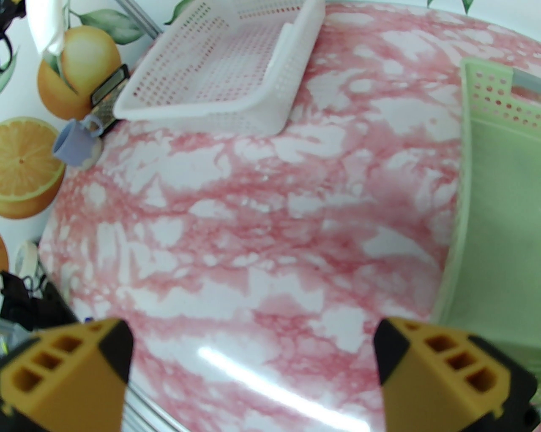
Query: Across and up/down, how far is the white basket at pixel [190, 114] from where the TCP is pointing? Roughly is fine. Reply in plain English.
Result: 6cm left and 4cm up should do it.
